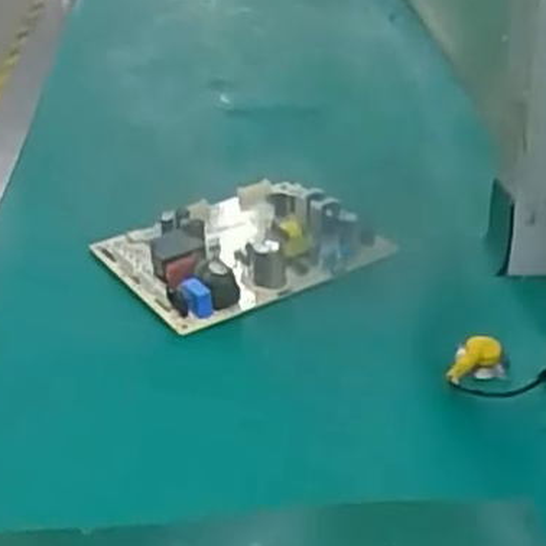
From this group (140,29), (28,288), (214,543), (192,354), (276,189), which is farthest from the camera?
(140,29)

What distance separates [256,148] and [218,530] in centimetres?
40.9

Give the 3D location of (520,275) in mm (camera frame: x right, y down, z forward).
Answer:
(130, 1, 515)

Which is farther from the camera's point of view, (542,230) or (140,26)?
(140,26)

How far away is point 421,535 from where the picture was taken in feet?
1.199

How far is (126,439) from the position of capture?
0.515 metres

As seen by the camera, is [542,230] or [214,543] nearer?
[214,543]

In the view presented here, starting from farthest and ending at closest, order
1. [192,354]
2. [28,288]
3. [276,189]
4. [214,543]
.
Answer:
[276,189] > [28,288] > [192,354] > [214,543]

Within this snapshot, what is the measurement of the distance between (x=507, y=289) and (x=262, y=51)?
0.458m

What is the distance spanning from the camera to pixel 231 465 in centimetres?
50.6

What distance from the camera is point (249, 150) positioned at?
28.93 inches

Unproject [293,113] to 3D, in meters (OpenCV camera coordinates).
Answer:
(0.016, -0.125, 0.760)

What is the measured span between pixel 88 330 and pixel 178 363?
0.061 metres

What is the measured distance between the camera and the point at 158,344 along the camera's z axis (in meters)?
0.505

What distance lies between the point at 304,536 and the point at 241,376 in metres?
0.133

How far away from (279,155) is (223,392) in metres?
0.283

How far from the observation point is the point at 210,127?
754 millimetres

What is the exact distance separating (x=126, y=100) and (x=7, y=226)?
21.8 centimetres

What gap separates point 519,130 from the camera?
0.481m

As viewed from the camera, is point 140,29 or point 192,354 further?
point 140,29

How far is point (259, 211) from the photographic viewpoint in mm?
610

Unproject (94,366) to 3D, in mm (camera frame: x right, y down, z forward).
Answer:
(-95, 49, 511)

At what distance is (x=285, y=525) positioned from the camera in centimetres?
37.1
